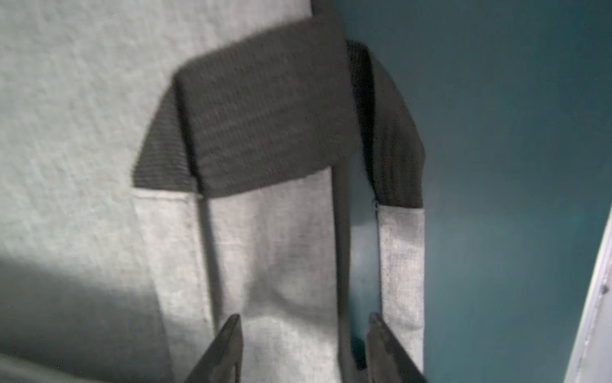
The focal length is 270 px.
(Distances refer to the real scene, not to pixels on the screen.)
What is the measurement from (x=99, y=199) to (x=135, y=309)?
0.044 m

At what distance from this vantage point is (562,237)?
14.2 cm

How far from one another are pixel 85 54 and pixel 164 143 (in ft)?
0.100

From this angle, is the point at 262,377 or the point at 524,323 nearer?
the point at 262,377

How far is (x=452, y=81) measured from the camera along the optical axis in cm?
11.1

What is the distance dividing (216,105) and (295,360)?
0.100 m

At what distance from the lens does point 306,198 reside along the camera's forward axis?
0.105 metres

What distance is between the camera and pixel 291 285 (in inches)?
4.42

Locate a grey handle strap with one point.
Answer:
(263, 116)

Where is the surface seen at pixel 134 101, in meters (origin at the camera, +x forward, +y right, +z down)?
(0.077, -0.052, -0.025)

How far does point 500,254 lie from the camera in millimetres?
141

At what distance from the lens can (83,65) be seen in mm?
72

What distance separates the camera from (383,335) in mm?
84

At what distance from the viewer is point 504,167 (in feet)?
0.412

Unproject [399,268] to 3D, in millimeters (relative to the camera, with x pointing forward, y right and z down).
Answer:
(125, 42, 32)

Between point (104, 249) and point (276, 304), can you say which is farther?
point (276, 304)

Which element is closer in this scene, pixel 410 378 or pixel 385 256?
pixel 410 378

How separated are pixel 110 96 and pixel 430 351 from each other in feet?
0.610
